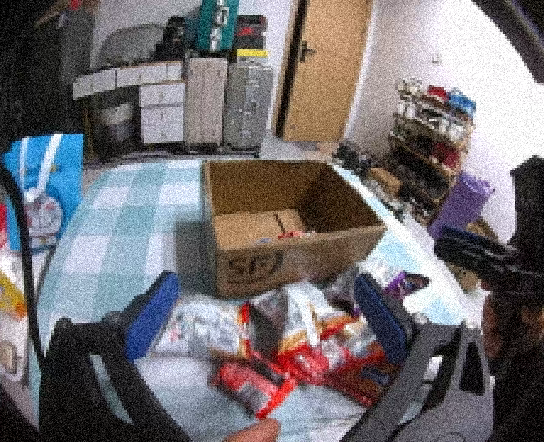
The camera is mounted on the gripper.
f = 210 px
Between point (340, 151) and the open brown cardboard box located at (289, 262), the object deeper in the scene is point (340, 151).
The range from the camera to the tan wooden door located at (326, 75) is 1.72 metres.
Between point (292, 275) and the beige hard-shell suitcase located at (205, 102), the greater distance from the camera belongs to the beige hard-shell suitcase located at (205, 102).
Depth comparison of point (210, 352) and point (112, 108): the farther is point (112, 108).
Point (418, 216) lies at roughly 1.26 metres from the camera.
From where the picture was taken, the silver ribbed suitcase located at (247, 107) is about 1.42 metres away.
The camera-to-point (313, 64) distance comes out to 1.59 metres.
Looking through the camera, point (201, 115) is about 1.39 metres away.
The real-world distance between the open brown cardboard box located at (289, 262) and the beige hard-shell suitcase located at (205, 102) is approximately 1.49 metres.
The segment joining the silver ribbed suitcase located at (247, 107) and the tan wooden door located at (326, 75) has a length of 1.01 metres.
